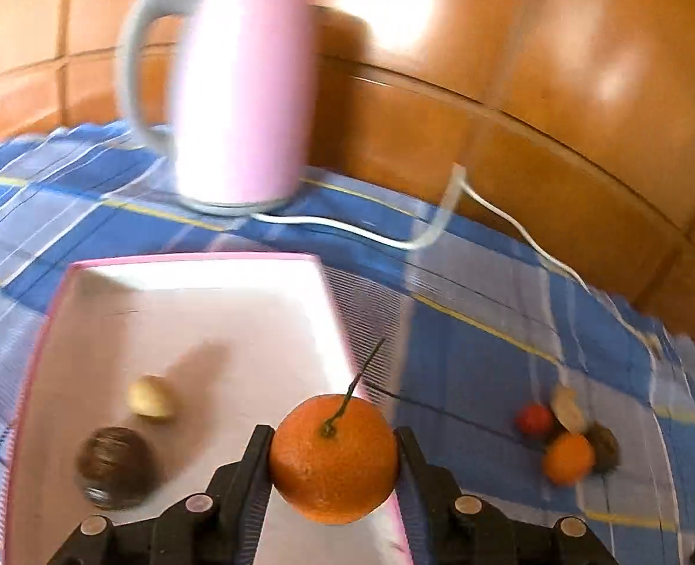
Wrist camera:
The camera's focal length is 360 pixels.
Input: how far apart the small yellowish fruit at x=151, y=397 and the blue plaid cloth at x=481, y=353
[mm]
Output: 252 millimetres.
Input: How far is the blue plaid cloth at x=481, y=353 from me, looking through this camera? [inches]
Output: 11.4 inches.
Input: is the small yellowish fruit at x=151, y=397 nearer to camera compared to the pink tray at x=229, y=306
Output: Yes.
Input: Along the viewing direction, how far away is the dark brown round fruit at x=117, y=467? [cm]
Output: 12.5 centimetres.
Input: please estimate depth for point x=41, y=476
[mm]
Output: 119 millimetres.
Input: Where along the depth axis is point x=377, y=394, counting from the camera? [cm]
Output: 22.7 centimetres.
